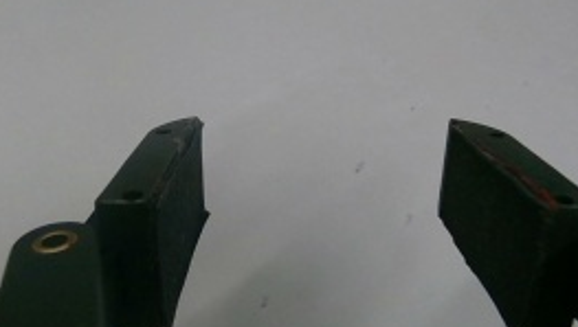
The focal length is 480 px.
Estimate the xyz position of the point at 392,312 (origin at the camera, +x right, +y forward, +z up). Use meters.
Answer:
(0.027, 0.130, -0.040)

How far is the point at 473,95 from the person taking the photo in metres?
0.184

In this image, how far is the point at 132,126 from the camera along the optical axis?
0.153 meters

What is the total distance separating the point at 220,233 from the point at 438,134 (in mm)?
85

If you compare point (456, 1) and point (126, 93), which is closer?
point (126, 93)

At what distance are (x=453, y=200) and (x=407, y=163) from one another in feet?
0.211

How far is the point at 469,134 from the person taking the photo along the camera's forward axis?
0.092 m

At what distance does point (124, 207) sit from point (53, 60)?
12.0 cm

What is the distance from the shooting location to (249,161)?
0.499ft

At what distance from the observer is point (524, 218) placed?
0.245 feet

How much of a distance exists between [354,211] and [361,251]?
0.013 metres

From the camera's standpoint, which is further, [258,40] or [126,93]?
[258,40]

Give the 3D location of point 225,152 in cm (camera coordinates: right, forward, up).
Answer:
(-2.0, 15.2, 0.4)

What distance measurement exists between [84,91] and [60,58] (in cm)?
1.9

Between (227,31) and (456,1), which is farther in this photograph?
(456,1)

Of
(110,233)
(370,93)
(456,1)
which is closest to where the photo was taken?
(110,233)

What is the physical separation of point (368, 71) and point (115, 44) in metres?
0.096

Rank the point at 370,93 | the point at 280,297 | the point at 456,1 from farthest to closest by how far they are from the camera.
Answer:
the point at 456,1 → the point at 370,93 → the point at 280,297

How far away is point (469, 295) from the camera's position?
0.448 ft

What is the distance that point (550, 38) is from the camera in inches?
8.39

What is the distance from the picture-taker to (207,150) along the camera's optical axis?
152 millimetres

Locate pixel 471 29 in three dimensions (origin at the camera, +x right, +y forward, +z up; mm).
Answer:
(81, 209, 59)

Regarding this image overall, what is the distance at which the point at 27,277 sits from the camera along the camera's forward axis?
0.198 feet
